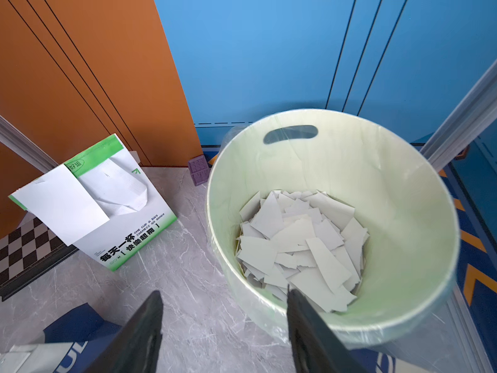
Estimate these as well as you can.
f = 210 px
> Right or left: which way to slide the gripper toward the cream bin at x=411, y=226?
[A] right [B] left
A
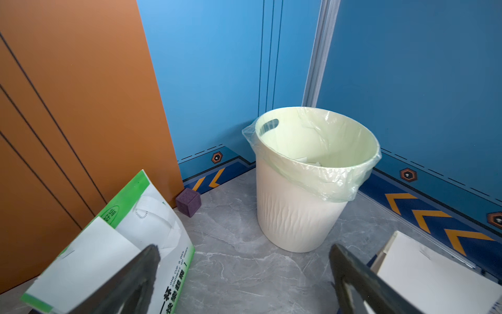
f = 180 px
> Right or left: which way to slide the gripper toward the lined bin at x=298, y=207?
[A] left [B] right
B
